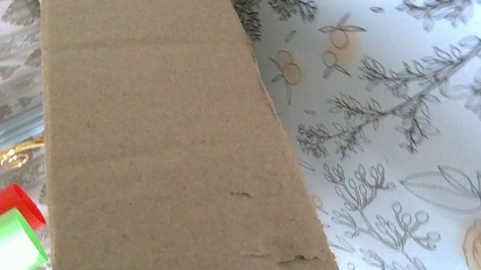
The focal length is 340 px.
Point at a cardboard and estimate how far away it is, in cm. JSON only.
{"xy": [195, 265], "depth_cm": 6.0}
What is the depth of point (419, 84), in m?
0.099
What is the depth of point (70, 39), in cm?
7.7
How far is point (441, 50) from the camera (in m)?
0.090
